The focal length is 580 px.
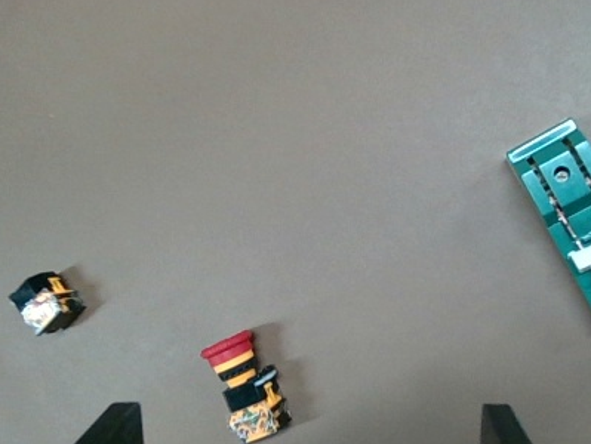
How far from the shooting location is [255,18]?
1.423 ft

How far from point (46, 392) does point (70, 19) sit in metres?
0.319

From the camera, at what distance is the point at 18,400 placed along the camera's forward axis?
0.529m

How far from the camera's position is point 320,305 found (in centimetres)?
41.2

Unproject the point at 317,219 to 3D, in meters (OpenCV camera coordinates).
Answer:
(0.017, -0.002, 0.413)

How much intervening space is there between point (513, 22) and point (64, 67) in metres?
0.366

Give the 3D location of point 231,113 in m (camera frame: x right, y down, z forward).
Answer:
(-0.047, -0.082, 0.442)

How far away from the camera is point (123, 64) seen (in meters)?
0.483

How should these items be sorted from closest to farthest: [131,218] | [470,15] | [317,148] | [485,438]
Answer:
[485,438], [470,15], [317,148], [131,218]

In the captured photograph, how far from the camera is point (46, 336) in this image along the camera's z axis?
51.6 cm

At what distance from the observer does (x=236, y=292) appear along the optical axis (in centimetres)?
44.0

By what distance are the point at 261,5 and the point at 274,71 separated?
5.2 centimetres

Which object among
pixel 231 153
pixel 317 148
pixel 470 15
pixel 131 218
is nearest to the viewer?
pixel 470 15

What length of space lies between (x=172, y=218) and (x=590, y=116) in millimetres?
311

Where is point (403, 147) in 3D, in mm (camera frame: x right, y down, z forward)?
(74, -51, 387)

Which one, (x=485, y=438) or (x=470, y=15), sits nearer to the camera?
(x=485, y=438)

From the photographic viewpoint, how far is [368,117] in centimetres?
39.8

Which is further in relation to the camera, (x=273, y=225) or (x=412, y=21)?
(x=273, y=225)

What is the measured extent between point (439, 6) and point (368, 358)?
24.5cm

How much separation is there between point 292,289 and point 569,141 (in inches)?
8.42

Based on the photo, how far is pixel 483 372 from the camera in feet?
1.196

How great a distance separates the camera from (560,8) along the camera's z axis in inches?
13.58

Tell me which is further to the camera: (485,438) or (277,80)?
(277,80)
